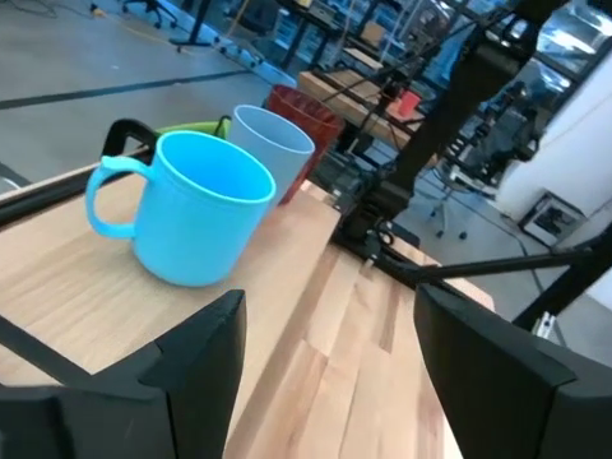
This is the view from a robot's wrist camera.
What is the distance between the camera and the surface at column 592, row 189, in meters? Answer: 5.468
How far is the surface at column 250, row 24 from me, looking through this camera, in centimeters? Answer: 530.2
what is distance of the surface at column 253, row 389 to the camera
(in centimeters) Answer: 26.4
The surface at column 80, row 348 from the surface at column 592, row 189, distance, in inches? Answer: 256.8
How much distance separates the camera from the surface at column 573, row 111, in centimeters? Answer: 518.1
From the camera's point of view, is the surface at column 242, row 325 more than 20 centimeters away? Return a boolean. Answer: False
